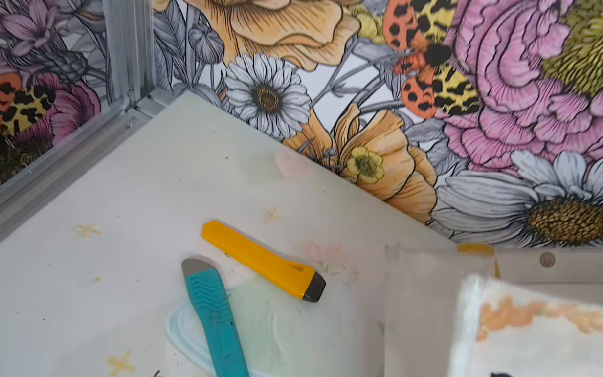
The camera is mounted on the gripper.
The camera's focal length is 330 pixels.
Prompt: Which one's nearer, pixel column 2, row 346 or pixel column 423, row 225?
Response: pixel column 2, row 346

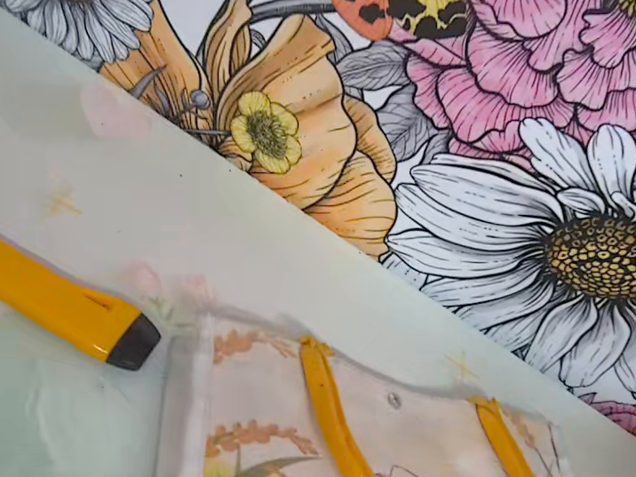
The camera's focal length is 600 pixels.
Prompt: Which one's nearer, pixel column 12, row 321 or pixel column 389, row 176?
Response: pixel column 12, row 321

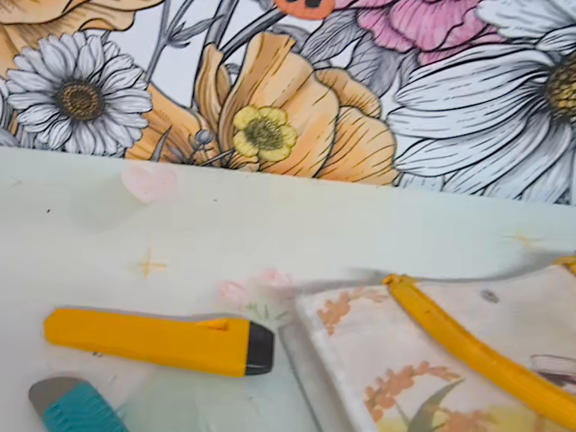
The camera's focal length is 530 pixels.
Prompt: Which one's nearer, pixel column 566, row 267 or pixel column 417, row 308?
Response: pixel column 417, row 308

